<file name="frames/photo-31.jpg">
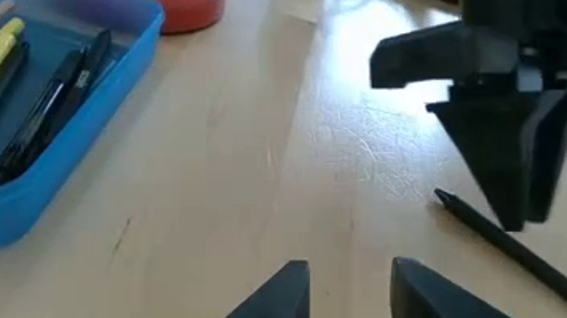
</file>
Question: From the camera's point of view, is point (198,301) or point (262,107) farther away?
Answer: Point (262,107)

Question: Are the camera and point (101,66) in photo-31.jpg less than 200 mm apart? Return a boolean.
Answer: False

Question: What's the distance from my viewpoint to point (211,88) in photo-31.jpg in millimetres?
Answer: 363 mm

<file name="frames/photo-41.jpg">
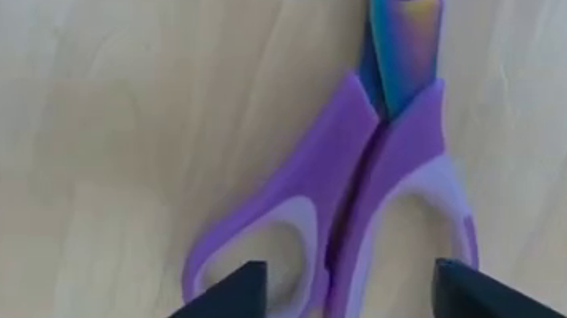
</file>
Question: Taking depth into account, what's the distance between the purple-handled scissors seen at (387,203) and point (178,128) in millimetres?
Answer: 53 mm

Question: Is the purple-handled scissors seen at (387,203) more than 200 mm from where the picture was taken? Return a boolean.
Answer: False

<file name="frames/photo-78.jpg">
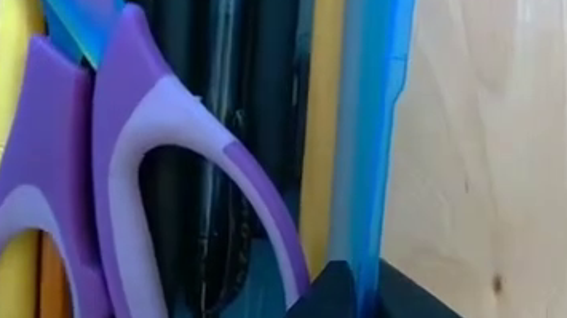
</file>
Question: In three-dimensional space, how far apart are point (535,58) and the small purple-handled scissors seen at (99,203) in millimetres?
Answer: 101 mm

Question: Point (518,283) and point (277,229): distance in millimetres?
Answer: 62 mm

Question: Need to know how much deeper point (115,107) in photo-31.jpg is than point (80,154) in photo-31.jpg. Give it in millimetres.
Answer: 41 mm

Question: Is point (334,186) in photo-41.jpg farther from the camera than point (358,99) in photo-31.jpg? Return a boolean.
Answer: False

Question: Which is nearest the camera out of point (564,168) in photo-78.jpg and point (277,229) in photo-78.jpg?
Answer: Point (277,229) in photo-78.jpg

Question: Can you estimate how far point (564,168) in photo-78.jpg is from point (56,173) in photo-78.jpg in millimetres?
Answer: 111 mm

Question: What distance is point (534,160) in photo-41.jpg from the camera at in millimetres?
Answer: 132 mm

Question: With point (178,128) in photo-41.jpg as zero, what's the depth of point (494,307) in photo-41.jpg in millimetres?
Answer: -41 mm

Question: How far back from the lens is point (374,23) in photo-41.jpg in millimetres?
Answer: 112 mm

